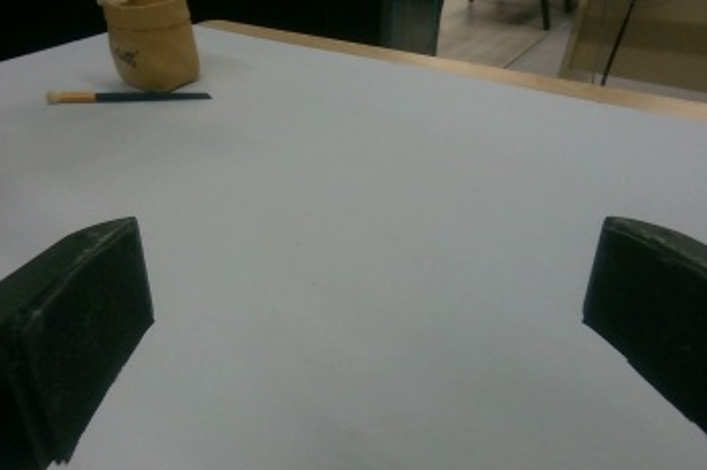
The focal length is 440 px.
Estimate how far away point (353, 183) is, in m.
0.29
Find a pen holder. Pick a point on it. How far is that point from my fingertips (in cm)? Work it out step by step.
Where the fingertips would meet: pixel (370, 268), depth ≈ 11.2 cm
Pen holder: pixel (148, 29), depth ≈ 38.6 cm
Ahead = object depth − fingertip depth = 38.6 − 11.2 = 27.4 cm
Right of the fingertips ≈ -17.4 cm
Down from the fingertips ≈ -19.5 cm
Total distance = √(ahead² + right² + down²) = √(27.4² + (-17.4)² + (-19.5)²) = 37.9 cm
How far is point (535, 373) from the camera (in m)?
0.18
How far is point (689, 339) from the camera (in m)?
0.06
